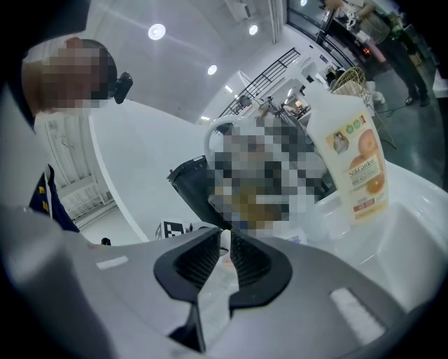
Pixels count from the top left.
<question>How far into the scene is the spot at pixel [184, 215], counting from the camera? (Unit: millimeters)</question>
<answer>459 millimeters</answer>
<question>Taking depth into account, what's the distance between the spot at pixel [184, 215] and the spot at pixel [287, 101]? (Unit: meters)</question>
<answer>6.70 meters</answer>
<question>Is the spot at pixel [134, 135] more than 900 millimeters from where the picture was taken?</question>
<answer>no</answer>
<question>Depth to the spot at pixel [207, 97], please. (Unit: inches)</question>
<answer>184 inches</answer>
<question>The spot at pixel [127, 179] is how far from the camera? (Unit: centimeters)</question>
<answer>35 centimeters</answer>
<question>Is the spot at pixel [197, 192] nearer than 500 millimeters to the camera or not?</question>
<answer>no</answer>
